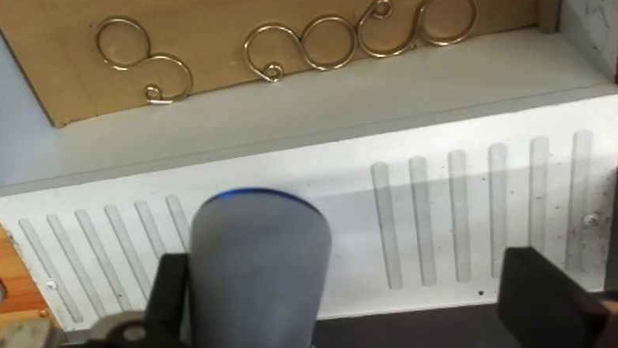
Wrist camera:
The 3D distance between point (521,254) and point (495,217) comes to 0.156 m.
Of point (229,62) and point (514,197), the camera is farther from point (229,62).
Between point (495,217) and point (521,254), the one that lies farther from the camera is point (495,217).
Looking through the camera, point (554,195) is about 0.298 m away.
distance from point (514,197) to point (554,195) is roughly 0.019 m
